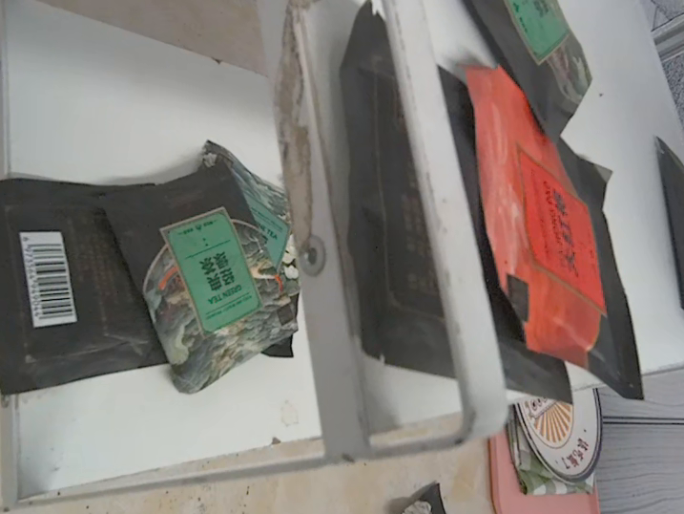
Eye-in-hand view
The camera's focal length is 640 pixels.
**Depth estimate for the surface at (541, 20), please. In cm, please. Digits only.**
21.7

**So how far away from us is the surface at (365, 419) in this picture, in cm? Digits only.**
12.0

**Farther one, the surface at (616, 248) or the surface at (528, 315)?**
surface at (616, 248)

